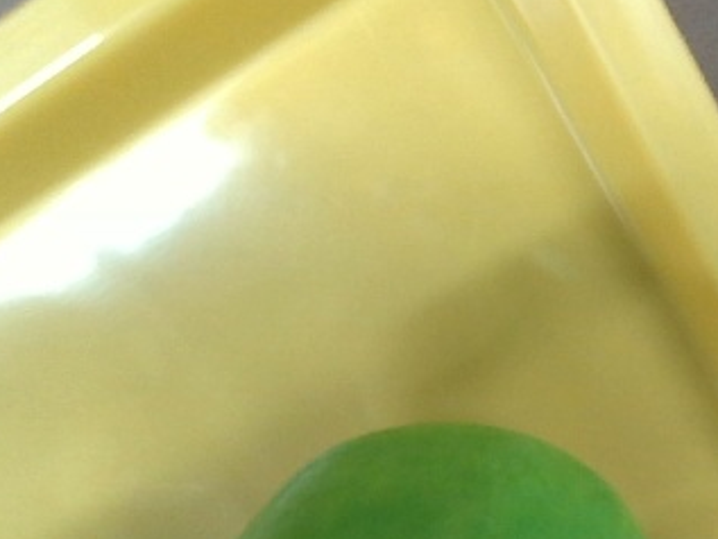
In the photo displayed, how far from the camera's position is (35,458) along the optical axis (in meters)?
0.221

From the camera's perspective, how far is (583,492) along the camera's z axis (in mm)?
130

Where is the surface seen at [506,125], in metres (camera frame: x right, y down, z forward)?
(0.029, -0.029, 0.172)

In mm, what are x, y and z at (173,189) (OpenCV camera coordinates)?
(-38, -17, 192)

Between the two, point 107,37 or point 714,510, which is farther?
point 714,510

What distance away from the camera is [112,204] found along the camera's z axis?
19.6cm

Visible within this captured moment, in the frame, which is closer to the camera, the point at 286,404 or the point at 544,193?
the point at 544,193

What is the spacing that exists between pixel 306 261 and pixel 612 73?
0.080 meters

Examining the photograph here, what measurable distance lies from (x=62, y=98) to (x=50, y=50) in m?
0.012

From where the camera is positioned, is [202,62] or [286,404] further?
[286,404]

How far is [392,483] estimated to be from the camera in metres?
0.128

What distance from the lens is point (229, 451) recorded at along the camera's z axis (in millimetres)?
210

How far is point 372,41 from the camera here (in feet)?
0.570

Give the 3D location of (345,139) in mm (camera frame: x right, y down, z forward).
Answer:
(-2, -26, 181)

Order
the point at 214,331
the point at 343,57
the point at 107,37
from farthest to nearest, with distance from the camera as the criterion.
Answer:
the point at 214,331, the point at 343,57, the point at 107,37

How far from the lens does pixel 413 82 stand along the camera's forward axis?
17.4 cm

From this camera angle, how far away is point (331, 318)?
194 mm

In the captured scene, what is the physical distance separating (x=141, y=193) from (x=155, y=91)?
0.084ft

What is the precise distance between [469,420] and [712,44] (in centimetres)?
9.4

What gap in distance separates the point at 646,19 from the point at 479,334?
7.8cm

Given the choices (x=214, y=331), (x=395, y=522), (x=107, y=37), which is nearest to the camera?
(x=395, y=522)

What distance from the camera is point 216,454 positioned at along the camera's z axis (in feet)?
0.692

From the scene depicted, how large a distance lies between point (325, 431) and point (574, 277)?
0.068 m
